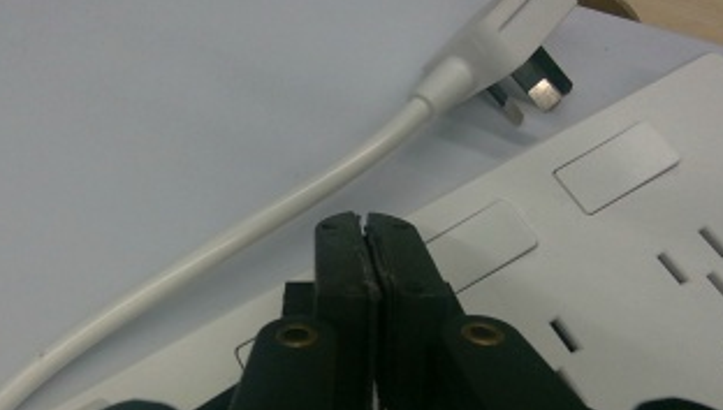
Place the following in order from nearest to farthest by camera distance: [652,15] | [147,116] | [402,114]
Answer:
[402,114] < [147,116] < [652,15]

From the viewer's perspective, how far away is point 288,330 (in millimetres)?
71

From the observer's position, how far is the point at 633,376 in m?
0.109

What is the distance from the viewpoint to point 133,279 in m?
0.138

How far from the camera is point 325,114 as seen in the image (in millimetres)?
164

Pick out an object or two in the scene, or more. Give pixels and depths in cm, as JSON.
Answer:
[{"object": "power strip", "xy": [638, 286], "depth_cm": 11.7}, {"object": "plug", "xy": [508, 24], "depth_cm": 13.4}]

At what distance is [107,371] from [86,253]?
3.6 cm

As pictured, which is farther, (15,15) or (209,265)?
(15,15)

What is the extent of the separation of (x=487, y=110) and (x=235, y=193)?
0.084 meters

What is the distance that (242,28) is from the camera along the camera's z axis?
0.178 metres

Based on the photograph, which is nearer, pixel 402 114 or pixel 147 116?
pixel 402 114

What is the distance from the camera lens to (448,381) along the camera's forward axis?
6.7 centimetres

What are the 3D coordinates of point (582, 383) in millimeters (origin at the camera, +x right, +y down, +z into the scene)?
(46, 37, 107)

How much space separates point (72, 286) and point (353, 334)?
10.2cm

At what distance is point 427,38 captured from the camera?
0.178m

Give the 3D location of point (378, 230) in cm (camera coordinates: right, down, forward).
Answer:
(0.3, 0.5, 9.2)

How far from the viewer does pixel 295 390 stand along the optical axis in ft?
0.196
